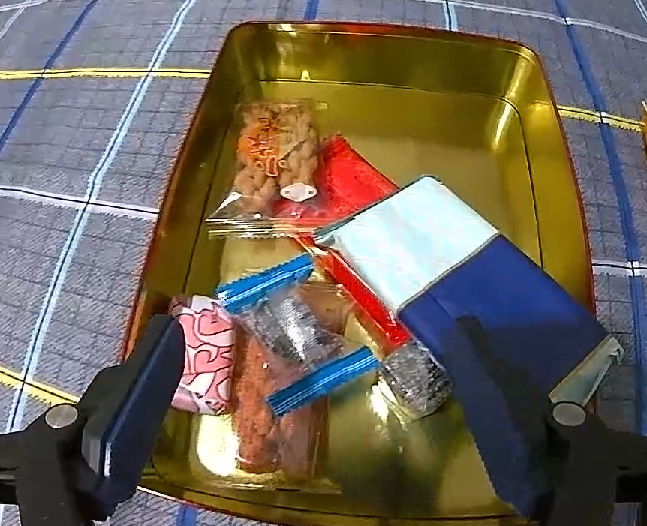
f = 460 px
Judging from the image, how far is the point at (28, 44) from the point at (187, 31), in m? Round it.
0.16 metres

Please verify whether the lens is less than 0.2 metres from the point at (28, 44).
No

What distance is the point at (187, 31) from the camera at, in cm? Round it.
30 centimetres

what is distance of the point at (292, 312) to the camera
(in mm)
172 millimetres

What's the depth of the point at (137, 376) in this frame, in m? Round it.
0.08 metres

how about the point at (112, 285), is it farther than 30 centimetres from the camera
No

